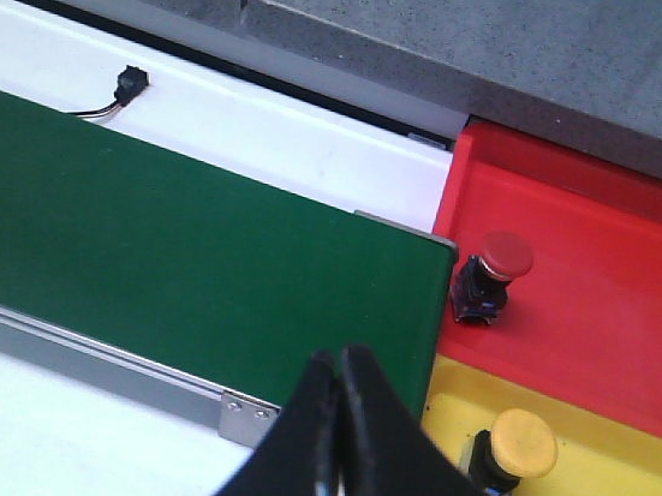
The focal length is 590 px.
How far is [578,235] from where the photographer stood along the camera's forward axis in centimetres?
53.7

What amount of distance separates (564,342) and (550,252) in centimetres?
9.0

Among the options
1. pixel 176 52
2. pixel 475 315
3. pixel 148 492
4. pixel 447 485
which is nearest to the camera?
pixel 447 485

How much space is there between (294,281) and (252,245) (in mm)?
38

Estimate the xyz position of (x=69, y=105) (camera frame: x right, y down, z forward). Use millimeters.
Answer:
(-228, -125, 519)

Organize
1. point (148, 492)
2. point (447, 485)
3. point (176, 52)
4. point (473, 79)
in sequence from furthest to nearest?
point (176, 52) → point (473, 79) → point (148, 492) → point (447, 485)

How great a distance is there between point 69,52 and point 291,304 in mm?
364

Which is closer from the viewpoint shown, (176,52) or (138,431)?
(138,431)

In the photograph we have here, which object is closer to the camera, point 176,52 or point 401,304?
point 401,304

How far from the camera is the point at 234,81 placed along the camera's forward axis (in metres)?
0.574

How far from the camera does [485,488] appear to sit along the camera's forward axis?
35.6cm

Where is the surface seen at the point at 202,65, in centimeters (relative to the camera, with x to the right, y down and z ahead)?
(-12.6, -18.0, 58.1)

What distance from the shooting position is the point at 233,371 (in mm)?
336

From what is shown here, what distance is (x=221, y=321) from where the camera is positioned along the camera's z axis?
0.353 meters

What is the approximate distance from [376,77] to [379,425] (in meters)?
0.476

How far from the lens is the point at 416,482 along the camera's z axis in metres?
0.072

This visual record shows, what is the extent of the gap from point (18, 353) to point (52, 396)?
3.9 centimetres

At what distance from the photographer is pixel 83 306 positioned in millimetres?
343

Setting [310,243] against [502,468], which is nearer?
[502,468]

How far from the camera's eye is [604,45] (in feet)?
1.857

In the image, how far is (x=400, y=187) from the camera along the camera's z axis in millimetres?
532

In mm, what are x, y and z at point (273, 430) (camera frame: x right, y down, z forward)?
(-8, 26, 86)

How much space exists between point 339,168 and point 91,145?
8.31 inches
